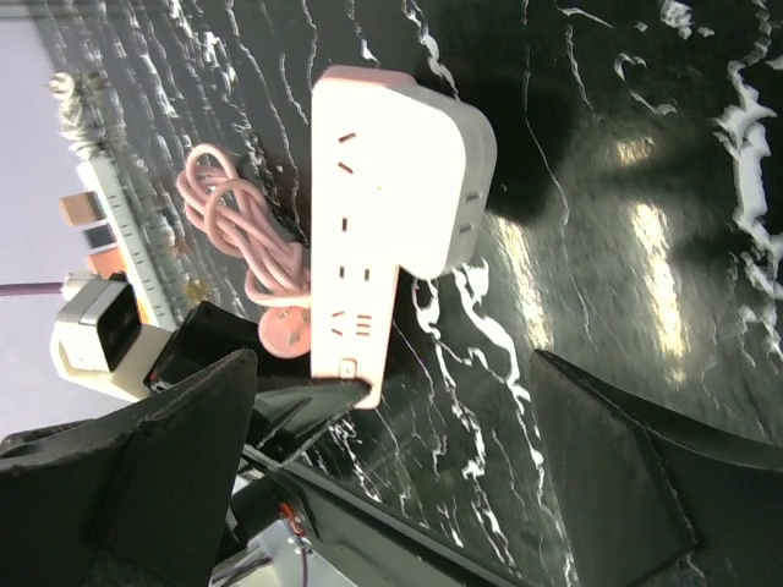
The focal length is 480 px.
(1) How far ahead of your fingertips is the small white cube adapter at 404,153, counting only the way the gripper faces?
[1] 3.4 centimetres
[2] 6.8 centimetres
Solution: [2]
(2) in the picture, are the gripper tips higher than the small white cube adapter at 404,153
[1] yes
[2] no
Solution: [2]
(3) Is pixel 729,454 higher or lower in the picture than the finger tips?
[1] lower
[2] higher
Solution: [1]
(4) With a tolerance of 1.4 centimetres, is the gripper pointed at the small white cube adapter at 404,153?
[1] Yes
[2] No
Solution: [2]
